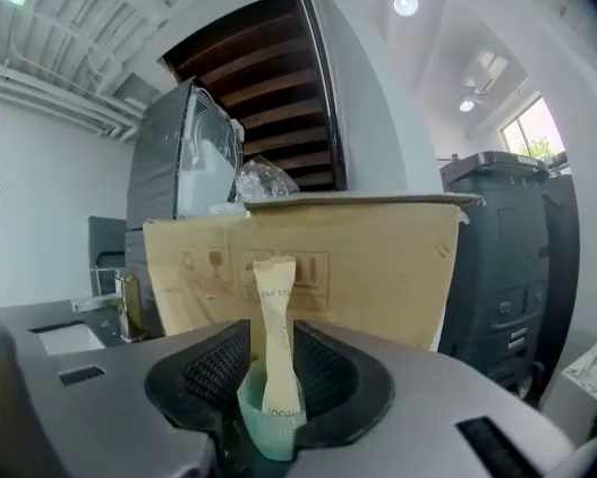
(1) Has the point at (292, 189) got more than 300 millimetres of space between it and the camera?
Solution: yes
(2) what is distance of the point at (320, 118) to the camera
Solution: 142.9 centimetres
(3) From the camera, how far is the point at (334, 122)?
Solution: 147.5 centimetres
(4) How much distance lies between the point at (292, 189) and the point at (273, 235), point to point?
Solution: 23.4 centimetres
